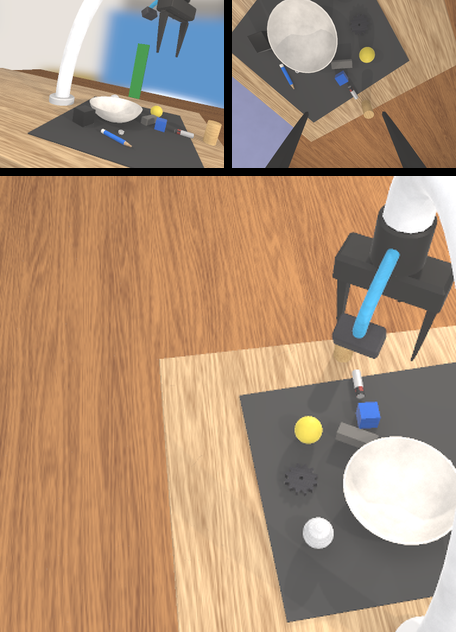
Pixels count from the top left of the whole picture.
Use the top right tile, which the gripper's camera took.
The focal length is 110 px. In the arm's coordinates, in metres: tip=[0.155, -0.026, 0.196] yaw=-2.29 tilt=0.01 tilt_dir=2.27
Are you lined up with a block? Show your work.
Block: at (341, 64)
Going straight down, the gripper lands at: (345, 67)
Error right in the image ≈ -0.010 m
Error up in the image ≈ 0.011 m
Image right, in the arm's axes = (cos(yaw), sin(yaw)) = (cos(-2.29), sin(-2.29)) = (-0.659, -0.752)
Image up, in the arm's axes = (-sin(yaw), cos(yaw)) = (0.752, -0.659)
Move = error right × image right + error up × image up = -0.010 × (-0.659, -0.752) + 0.011 × (0.752, -0.659) = (0.015, 0.000) m
Target = tip + move = (0.155, -0.026) + (0.015, 0.000) = (0.170, -0.026) m
Distance to move = √(0.015² + 0.000²) = 0.015 m
Lined up (within 0.02 m)? 0.015 < 0.02, so yes
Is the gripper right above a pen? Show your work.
Pen: at (286, 75)
Going straight down, the gripper lands at: (345, 67)
Error right in the image ≈ -0.183 m
Error up in the image ≈ -0.028 m
Image right, in the arm's axes = (cos(yaw), sin(yaw)) = (cos(-2.29), sin(-2.29)) = (-0.659, -0.752)
Image up, in the arm's axes = (-sin(yaw), cos(yaw)) = (0.752, -0.659)
Move = error right × image right + error up × image up = -0.183 × (-0.659, -0.752) + (-0.028) × (0.752, -0.659) = (0.100, 0.156) m
Target = tip + move = (0.155, -0.026) + (0.100, 0.156) = (0.255, 0.130) m
Distance to move = √(0.100² + 0.156²) = 0.185 m
Lined up (within 0.02 m)? 0.185 ≥ 0.02, so no
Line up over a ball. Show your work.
Ball: at (366, 54)
Going straight down, the gripper lands at: (345, 67)
Error right in the image ≈ 0.057 m
Error up in the image ≈ 0.042 m
Image right, in the arm's axes = (cos(yaw), sin(yaw)) = (cos(-2.29), sin(-2.29)) = (-0.659, -0.752)
Image up, in the arm's axes = (-sin(yaw), cos(yaw)) = (0.752, -0.659)
Move = error right × image right + error up × image up = 0.057 × (-0.659, -0.752) + 0.042 × (0.752, -0.659) = (-0.006, -0.071) m
Target = tip + move = (0.155, -0.026) + (-0.006, -0.071) = (0.149, -0.097) m
Distance to move = √((-0.006)² + (-0.071)²) = 0.071 m
Lined up to begin with (within 0.02 m)? 0.071 ≥ 0.02, so no
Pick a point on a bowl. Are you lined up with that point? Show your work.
Bowl: at (302, 35)
Going straight down, the gripper lands at: (345, 67)
Error right in the image ≈ -0.117 m
Error up in the image ≈ 0.086 m
Image right, in the arm's axes = (cos(yaw), sin(yaw)) = (cos(-2.29), sin(-2.29)) = (-0.659, -0.752)
Image up, in the arm's axes = (-sin(yaw), cos(yaw)) = (0.752, -0.659)
Move = error right × image right + error up × image up = -0.117 × (-0.659, -0.752) + 0.086 × (0.752, -0.659) = (0.142, 0.031) m
Target = tip + move = (0.155, -0.026) + (0.142, 0.031) = (0.297, 0.005) m
Distance to move = √(0.142² + 0.031²) = 0.145 m
Lined up (within 0.02 m)? 0.145 ≥ 0.02, so no
